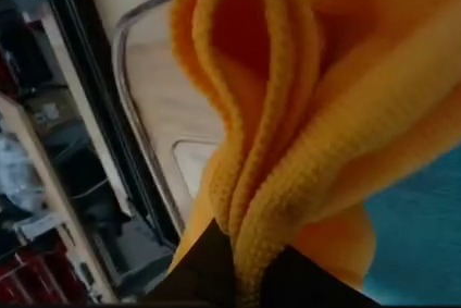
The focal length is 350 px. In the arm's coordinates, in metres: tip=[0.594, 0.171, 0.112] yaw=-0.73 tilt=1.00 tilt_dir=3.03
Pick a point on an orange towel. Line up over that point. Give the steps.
Orange towel: pixel (241, 247)
Spot straight below the gripper: (408, 114)
Gap right in the picture ≈ 0.012 m (as if seen from straight overhead; perspective puts the point's pixel left of the landing spot)
Gap up in the picture ≈ 0.021 m (as if seen from straight overhead; perspective puts the point's pixel below the landing spot)
Picture right, in the arm's axes = (cos(yaw), sin(yaw)) = (cos(-0.73), sin(-0.73)) = (0.745, -0.667)
Picture up, in the arm's axes = (-sin(yaw), cos(yaw)) = (0.667, 0.745)
Move = gap right × picture right + gap up × picture up = 0.012 × (0.745, -0.667) + 0.021 × (0.667, 0.745) = (0.023, 0.008) m
Goal = tip + move = (0.594, 0.171) + (0.023, 0.008) = (0.617, 0.179) m
Distance to move = √(0.023² + 0.008²) = 0.024 m
Lined up before moving (within 0.02 m)? 0.024 ≥ 0.02, so no
